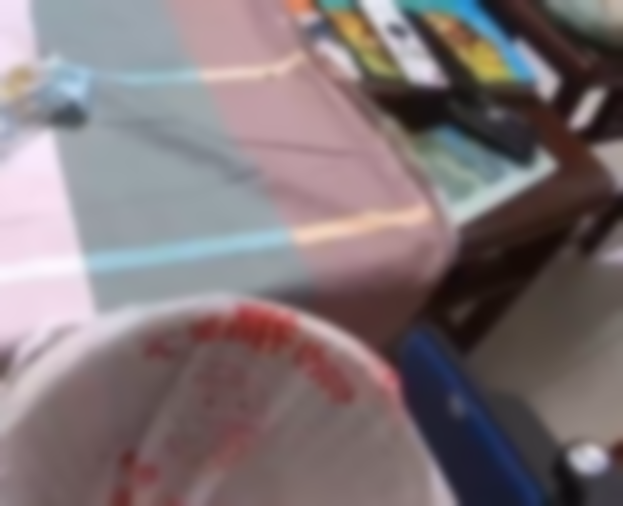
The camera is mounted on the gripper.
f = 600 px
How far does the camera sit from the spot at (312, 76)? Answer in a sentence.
The range from the camera to the spot at (312, 76) is 572 millimetres.
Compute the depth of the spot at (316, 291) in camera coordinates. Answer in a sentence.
The camera is separated from the spot at (316, 291) by 441 millimetres.
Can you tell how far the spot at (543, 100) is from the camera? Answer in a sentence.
The spot at (543, 100) sits 689 millimetres from the camera.
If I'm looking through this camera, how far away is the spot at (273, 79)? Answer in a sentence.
Relative to the camera, the spot at (273, 79) sits at a depth of 572 millimetres.
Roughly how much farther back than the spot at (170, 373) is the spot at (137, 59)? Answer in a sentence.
Relative to the camera, the spot at (137, 59) is deeper than the spot at (170, 373) by 135 millimetres.
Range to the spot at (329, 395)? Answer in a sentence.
From the viewpoint of this photo, the spot at (329, 395) is 421 millimetres away.
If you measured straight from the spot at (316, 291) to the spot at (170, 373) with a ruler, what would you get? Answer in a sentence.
The straight-line distance between the spot at (316, 291) and the spot at (170, 373) is 120 millimetres.
